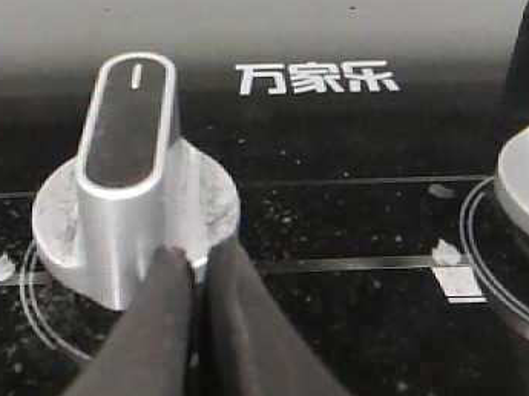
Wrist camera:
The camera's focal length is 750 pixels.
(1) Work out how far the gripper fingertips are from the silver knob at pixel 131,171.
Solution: The silver knob at pixel 131,171 sits 26 mm from the gripper's fingertips.
